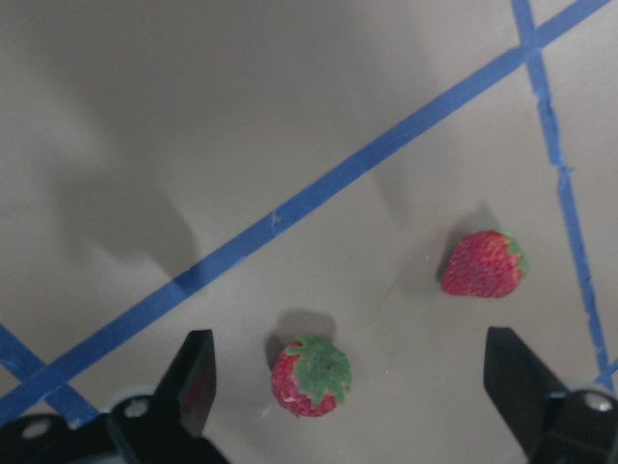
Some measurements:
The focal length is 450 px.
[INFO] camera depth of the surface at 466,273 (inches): 7.9
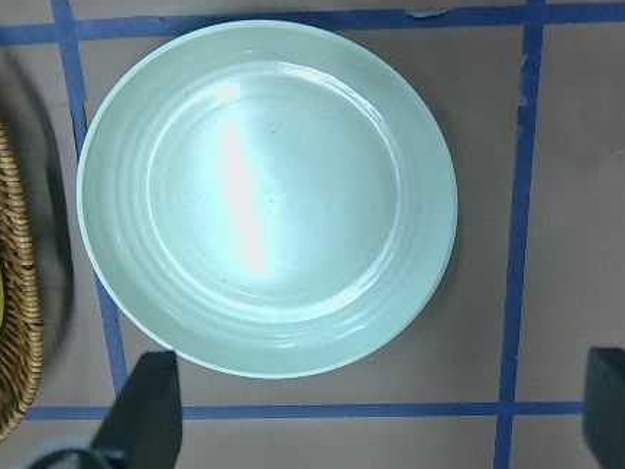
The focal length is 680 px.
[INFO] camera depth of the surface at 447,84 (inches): 13.5
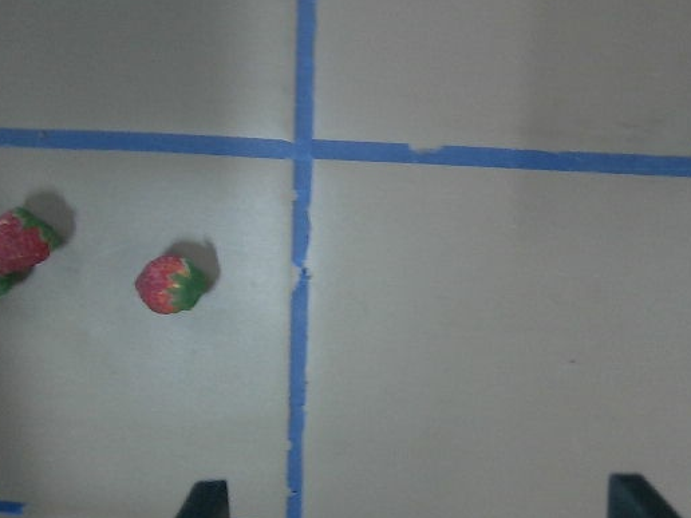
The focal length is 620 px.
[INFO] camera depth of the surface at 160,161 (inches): 12.9
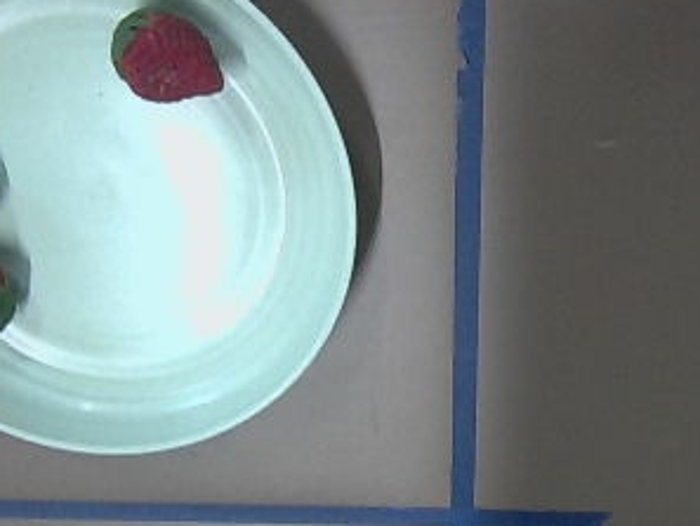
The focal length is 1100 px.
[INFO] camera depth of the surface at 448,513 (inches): 18.1
